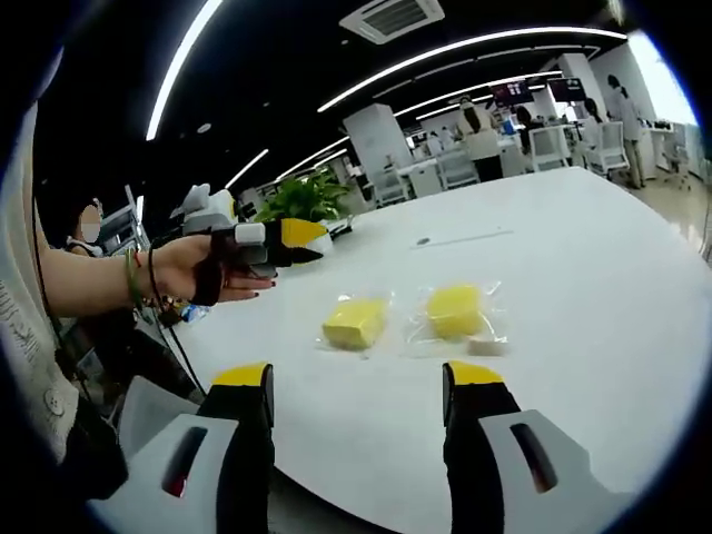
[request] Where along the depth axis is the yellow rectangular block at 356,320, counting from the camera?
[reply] about 35.5 cm
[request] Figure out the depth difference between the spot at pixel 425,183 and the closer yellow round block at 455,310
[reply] about 274.6 cm
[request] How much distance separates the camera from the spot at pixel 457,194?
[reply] about 94.8 cm
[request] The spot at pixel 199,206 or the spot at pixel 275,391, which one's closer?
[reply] the spot at pixel 199,206
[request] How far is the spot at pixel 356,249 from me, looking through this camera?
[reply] about 81.2 cm
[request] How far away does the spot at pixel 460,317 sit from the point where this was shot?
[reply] about 27.4 cm
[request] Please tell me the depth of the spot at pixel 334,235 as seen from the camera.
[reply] about 108.1 cm
